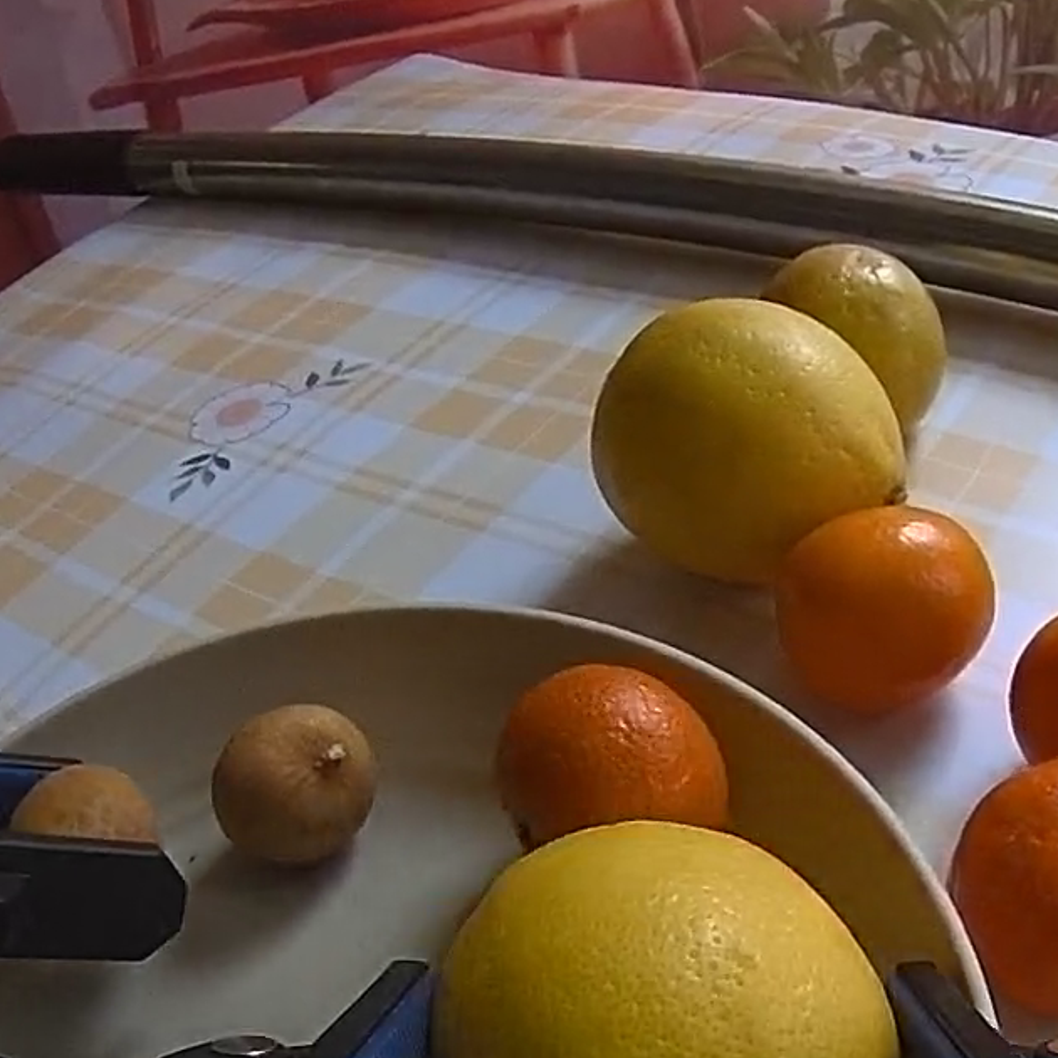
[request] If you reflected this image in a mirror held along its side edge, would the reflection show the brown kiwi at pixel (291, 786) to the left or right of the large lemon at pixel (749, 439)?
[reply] Right.
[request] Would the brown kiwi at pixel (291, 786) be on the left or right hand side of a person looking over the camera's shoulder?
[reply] Left.
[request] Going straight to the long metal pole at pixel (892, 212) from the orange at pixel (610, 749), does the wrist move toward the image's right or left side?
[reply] Right.
